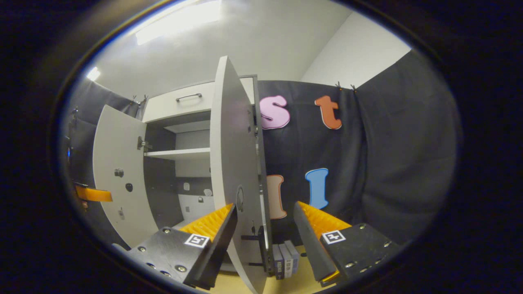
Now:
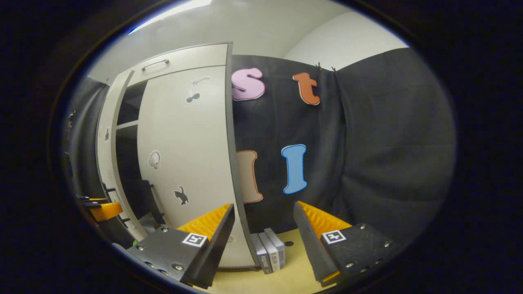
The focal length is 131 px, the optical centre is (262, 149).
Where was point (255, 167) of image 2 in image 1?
[282, 189]
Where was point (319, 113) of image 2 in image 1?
[341, 137]
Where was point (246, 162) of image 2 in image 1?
[274, 185]
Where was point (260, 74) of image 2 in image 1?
[284, 102]
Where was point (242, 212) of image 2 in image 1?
[268, 226]
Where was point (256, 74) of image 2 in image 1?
[281, 102]
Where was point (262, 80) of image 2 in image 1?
[286, 108]
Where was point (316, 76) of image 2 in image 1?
[337, 98]
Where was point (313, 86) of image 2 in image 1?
[334, 109]
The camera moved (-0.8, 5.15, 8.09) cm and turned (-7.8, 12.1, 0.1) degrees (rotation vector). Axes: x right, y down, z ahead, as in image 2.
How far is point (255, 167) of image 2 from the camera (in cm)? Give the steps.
In image 1: (282, 189)
Lens distortion: too large to triangulate
Depth by eye: about 63.6 cm
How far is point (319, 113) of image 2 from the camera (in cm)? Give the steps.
In image 1: (341, 137)
Lens distortion: too large to triangulate
Depth by eye: about 72.6 cm
